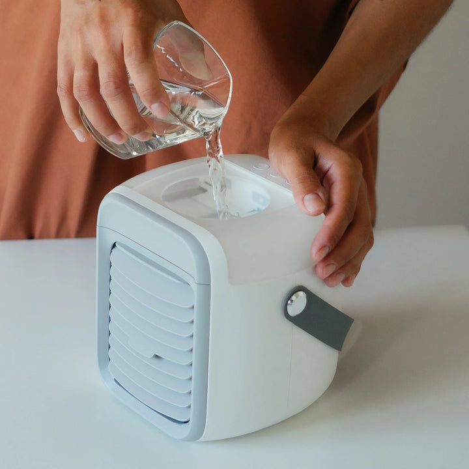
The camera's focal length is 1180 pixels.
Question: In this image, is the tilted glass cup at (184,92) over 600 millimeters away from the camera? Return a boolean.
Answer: true

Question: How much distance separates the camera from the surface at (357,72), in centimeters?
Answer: 93.3 centimeters

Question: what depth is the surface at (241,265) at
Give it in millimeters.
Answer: 742 millimeters

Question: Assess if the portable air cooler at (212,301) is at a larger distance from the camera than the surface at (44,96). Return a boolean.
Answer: false

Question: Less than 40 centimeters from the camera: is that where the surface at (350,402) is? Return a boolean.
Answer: false

